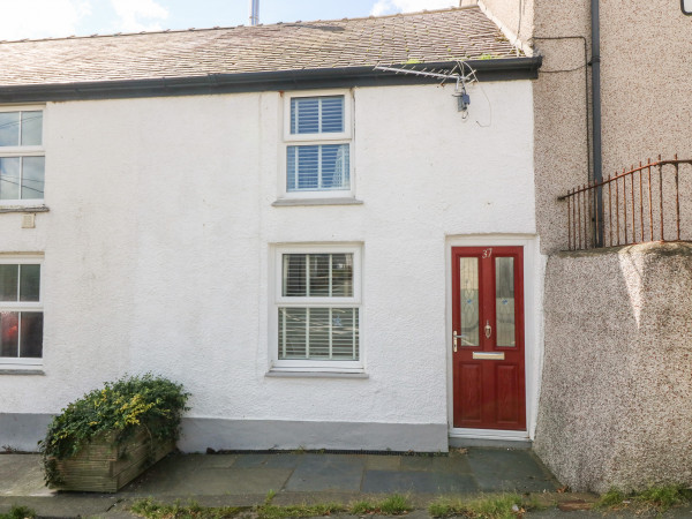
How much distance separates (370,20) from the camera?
8523 mm

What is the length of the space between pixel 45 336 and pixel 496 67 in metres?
6.74

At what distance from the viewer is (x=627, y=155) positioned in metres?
5.52

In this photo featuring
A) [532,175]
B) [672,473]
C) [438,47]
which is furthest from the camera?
[438,47]

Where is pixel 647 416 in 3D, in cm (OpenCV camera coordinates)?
(263, 137, 389)

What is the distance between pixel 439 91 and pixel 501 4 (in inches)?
105

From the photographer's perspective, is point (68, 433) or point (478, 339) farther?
point (478, 339)

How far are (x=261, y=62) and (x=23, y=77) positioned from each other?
11.7ft

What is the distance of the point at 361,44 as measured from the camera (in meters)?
6.92

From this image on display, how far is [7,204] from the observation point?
6234 millimetres

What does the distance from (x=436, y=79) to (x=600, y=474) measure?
465 cm

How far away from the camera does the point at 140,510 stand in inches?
165

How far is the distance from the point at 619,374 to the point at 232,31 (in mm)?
8599

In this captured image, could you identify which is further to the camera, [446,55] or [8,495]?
[446,55]

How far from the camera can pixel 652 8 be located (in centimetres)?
572

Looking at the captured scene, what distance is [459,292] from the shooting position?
223 inches

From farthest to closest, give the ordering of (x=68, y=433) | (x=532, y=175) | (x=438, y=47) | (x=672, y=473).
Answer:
(x=438, y=47) > (x=532, y=175) > (x=68, y=433) > (x=672, y=473)

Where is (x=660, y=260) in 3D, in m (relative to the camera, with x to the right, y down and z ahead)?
(2.76, 0.01, 3.92)

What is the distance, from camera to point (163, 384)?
545 centimetres

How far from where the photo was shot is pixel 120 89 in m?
6.02

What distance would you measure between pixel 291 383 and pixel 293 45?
5.26 metres

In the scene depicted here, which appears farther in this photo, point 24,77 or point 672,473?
point 24,77

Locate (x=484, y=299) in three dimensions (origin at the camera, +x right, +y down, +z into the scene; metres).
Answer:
(1.75, 0.50, 5.62)
